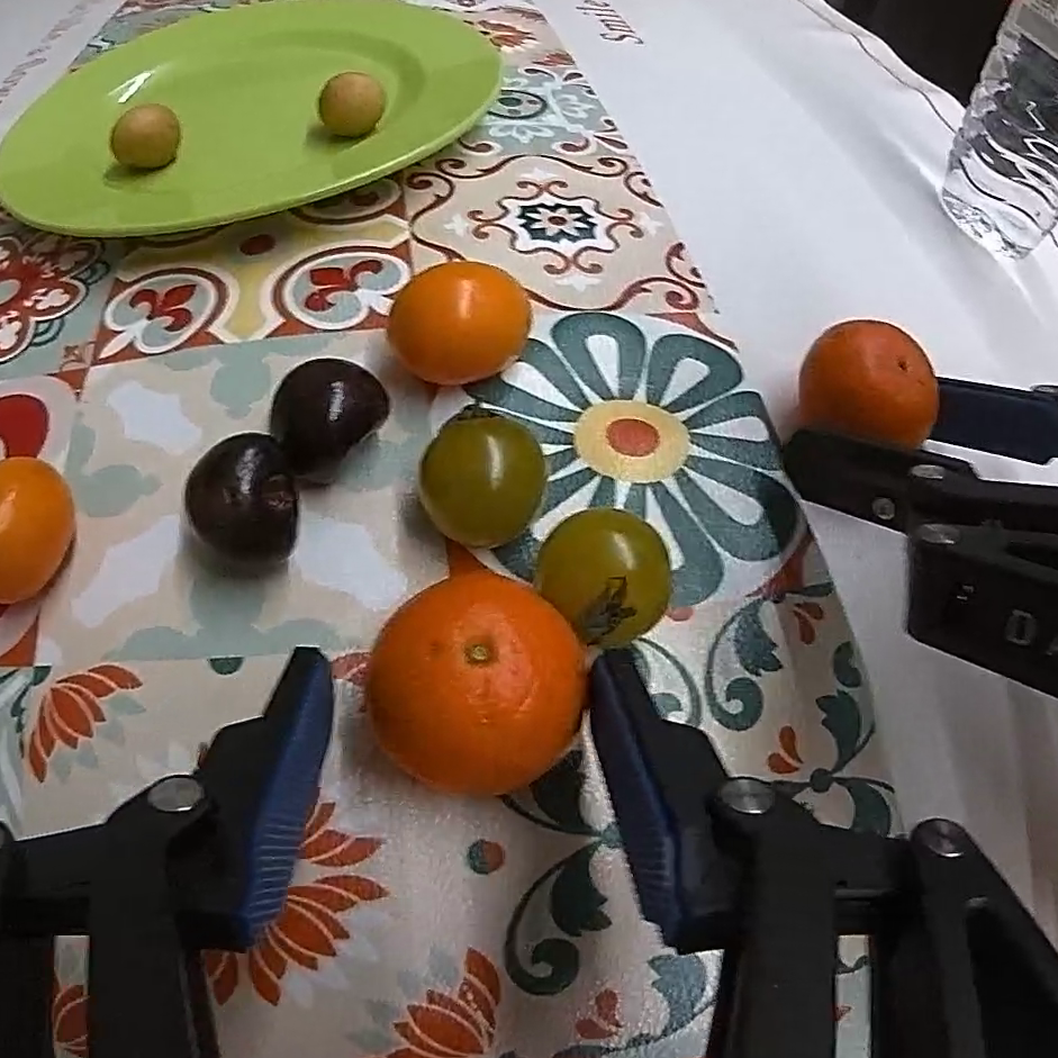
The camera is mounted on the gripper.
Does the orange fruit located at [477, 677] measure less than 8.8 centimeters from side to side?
Yes.
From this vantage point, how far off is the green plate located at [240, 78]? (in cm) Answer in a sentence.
In camera coordinates, the green plate located at [240, 78] has a depth of 27.1 centimeters.
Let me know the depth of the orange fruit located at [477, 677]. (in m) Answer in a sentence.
The distance from the camera to the orange fruit located at [477, 677] is 0.106 meters.
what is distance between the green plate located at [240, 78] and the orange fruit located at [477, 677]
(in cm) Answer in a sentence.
The green plate located at [240, 78] and the orange fruit located at [477, 677] sit about 29.6 centimeters from each other.
